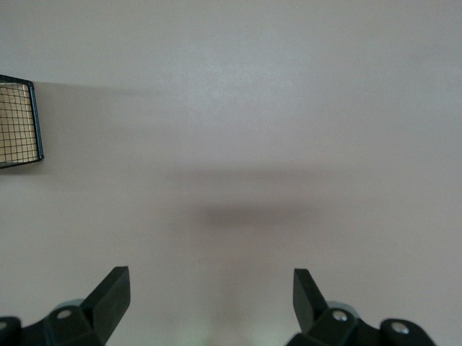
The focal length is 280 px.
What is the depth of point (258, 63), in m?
0.53
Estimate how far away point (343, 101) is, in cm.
54.2
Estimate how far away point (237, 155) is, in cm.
56.5
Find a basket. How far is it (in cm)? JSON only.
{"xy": [18, 122], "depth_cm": 53.1}
